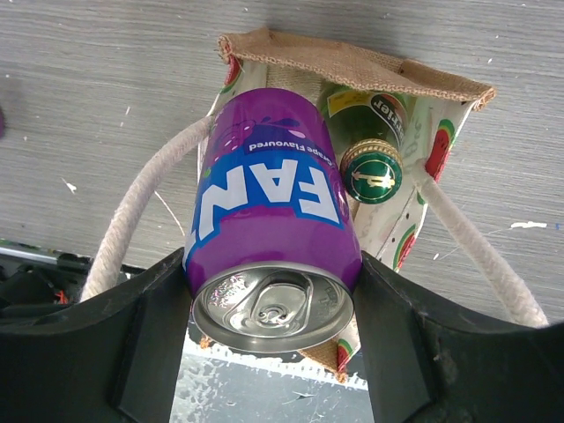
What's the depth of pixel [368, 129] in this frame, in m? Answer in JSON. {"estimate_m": 0.192}
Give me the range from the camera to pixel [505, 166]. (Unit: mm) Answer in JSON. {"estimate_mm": 319}
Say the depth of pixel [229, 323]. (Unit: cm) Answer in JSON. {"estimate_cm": 12.5}
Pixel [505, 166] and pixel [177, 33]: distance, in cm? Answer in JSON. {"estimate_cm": 32.5}
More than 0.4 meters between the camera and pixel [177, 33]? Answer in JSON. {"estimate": false}
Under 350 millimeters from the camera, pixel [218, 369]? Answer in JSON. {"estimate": false}
